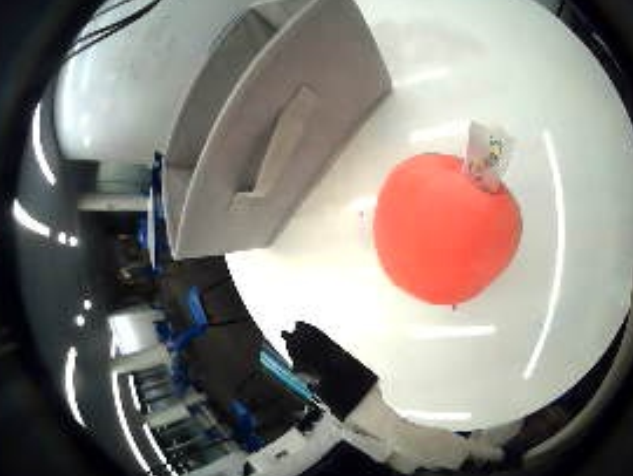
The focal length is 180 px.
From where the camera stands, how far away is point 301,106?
13.2cm

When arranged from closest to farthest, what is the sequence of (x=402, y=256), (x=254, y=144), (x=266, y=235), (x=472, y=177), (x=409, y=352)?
1. (x=472, y=177)
2. (x=402, y=256)
3. (x=254, y=144)
4. (x=409, y=352)
5. (x=266, y=235)

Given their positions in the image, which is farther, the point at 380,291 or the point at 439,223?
the point at 380,291

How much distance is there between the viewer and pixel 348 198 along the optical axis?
0.220 m

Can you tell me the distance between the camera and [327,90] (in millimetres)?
130

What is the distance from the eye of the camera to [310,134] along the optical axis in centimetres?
16.8

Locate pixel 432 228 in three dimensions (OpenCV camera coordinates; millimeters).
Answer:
(66, -5, 88)

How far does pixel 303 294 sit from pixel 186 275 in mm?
3812

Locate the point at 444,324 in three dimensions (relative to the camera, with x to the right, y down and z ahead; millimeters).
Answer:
(145, 105, 161)

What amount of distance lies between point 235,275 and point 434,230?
1.351 ft

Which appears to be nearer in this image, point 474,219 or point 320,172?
point 474,219

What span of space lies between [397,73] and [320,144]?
0.505 ft

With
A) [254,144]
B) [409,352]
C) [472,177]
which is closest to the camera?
[472,177]

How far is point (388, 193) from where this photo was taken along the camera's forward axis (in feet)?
0.394

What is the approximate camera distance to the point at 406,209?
102mm

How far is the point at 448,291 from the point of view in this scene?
92 millimetres

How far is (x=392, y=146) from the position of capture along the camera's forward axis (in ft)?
0.593

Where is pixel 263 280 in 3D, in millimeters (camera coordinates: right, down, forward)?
(-102, 82, 333)

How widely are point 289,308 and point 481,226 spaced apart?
0.975ft

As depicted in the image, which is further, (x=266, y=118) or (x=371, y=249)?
(x=371, y=249)

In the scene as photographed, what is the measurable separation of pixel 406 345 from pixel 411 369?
0.042 m

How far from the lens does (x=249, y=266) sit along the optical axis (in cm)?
35.6

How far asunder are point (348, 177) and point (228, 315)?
2.450 metres
